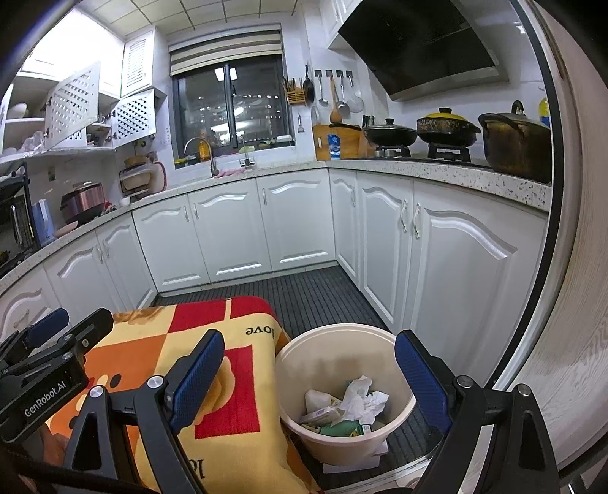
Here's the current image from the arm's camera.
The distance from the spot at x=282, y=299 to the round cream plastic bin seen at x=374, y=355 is 1.0 meters.
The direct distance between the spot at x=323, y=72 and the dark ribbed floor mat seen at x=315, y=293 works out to 1.7 meters.
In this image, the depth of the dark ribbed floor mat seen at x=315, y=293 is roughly 1.4 meters.
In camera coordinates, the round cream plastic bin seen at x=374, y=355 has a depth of 0.5 meters.
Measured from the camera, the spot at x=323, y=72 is 1.3 meters away.
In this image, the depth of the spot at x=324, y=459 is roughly 0.4 meters.
